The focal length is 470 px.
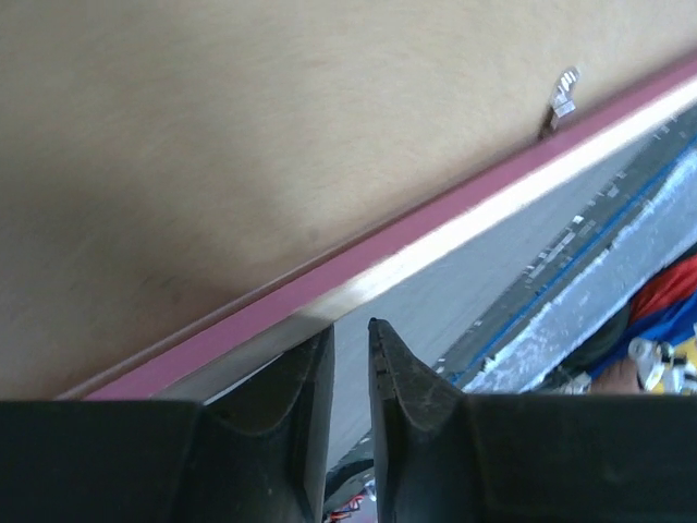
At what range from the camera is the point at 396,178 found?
0.434ft

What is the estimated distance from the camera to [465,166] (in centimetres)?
14.9

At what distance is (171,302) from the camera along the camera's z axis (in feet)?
0.374

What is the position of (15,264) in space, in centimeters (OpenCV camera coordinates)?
(-6.0, 0.0, 8.5)

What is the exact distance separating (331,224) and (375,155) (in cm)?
2.2

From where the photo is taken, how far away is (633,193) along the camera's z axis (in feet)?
0.947

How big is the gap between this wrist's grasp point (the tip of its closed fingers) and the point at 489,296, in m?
0.132

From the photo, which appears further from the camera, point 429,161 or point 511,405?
point 429,161

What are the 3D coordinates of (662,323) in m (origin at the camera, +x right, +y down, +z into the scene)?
(0.668, 0.131, 0.980)

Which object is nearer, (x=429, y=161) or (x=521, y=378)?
(x=429, y=161)

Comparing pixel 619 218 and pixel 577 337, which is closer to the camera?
pixel 619 218

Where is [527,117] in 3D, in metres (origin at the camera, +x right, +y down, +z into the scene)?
(0.058, -0.047, 0.151)

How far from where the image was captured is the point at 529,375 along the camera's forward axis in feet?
2.095

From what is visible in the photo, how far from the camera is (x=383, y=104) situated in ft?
0.366

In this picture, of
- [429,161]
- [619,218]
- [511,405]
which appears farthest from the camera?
[619,218]

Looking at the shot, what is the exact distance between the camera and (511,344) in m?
0.378

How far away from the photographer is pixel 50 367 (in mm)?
106

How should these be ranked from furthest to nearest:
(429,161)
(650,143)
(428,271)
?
(650,143)
(428,271)
(429,161)

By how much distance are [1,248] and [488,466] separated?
0.087 metres

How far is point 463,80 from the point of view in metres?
0.122

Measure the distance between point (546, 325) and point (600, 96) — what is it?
0.288 metres

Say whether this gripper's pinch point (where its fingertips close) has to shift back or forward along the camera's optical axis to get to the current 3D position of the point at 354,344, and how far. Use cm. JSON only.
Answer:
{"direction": "forward", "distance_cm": 4.2}

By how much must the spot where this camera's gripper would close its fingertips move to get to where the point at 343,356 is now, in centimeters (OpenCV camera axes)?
(-0.2, 2.0, 4.3)

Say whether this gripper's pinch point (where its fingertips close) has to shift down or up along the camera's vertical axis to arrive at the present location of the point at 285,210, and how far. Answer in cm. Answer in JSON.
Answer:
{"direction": "up", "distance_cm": 3.1}

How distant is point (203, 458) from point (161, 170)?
6.7 cm

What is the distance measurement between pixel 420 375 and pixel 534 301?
261mm

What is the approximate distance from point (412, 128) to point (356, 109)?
0.021m
